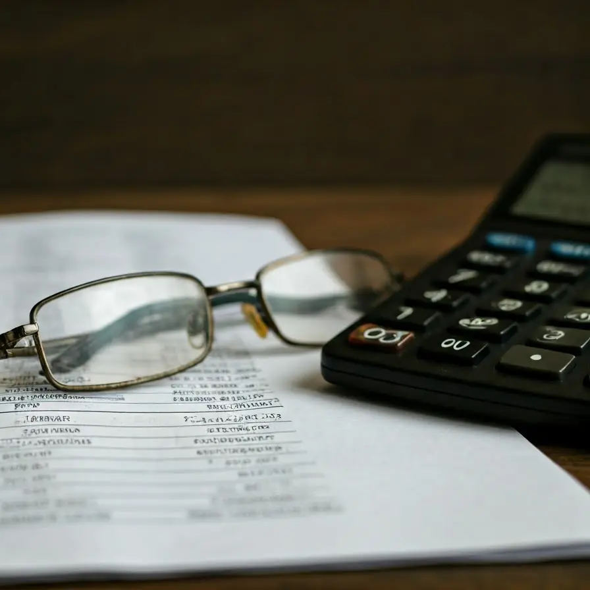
**Question:** The calculator button at pixel x=536, y=361 — how long is it?
**Answer:** The estimate for the length of the calculator button at pixel x=536, y=361 is 1.8 cm.

**Question:** Figure out the length of the digit 0 key.
**Answer:** The longest side of the digit 0 key is approximately 1.7 cm.

**Question:** Depth reading at the eyeglasses?
**Answer:** The eyeglasses has a depth from the camera of 40.5 cm.

**Question:** I'd like to know which is nearer the camera: the digit 0 key or the metal eyeglass frame.
**Answer:** Between the digit 0 key and the metal eyeglass frame, the one that comes first in depth is the digit 0 key.

